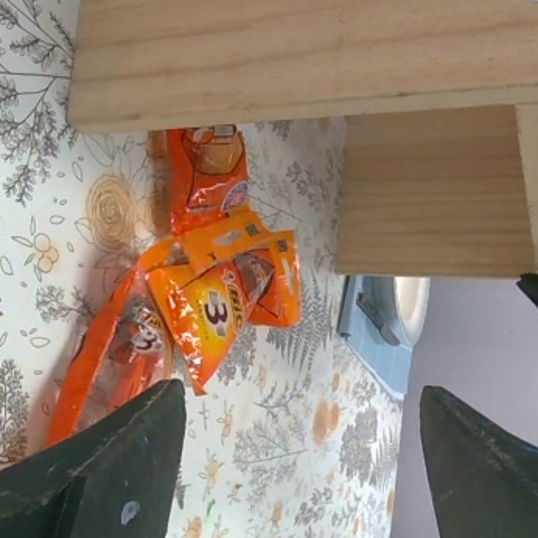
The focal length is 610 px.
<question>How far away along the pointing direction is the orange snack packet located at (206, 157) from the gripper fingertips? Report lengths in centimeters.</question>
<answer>21.7cm</answer>
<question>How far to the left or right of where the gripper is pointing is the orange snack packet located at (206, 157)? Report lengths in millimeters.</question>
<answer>58mm to the left</answer>
